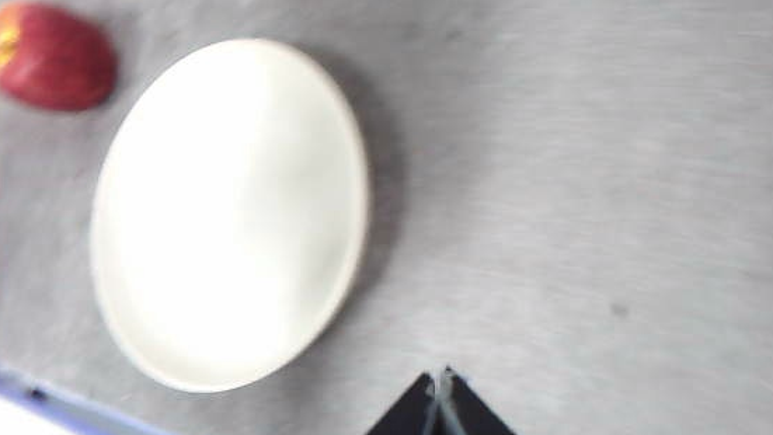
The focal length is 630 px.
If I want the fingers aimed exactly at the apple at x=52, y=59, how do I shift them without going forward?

Left by 9.8in / up by 1.9in

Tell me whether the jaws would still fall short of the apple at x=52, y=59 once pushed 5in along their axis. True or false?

True

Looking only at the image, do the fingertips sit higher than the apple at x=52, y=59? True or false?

False

